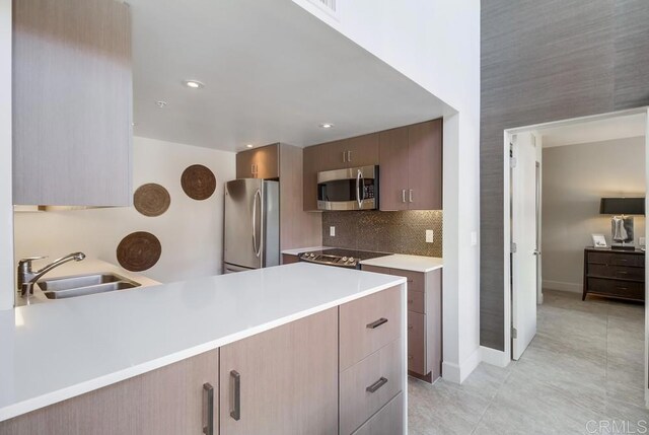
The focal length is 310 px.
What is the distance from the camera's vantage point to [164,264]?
362cm

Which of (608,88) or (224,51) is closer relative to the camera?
(224,51)

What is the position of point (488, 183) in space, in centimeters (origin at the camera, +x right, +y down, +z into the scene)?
(144, -30, 276)

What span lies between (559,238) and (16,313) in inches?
255

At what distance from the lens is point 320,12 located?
130 cm

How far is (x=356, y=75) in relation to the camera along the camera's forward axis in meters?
1.84

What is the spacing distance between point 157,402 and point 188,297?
0.53 m

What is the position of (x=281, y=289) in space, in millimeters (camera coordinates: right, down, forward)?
(-193, 322, 1408)

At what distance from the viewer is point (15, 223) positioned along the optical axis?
278 centimetres

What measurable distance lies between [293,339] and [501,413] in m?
1.87

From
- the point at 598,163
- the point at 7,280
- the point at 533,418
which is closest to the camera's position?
the point at 7,280

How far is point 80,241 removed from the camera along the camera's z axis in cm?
311

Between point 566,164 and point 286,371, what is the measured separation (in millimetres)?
5971

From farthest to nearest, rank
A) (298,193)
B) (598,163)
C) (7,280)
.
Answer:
(598,163) > (298,193) > (7,280)

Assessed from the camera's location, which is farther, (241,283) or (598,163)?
(598,163)

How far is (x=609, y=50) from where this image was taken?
7.34 feet

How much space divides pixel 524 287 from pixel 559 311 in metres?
1.79

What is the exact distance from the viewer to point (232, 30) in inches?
55.5

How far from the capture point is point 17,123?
1.01m

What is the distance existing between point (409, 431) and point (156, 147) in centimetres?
358

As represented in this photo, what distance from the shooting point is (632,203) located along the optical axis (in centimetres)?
444

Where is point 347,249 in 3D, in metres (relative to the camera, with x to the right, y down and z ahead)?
(0.27, 0.39, 3.79)

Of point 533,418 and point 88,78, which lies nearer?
point 88,78
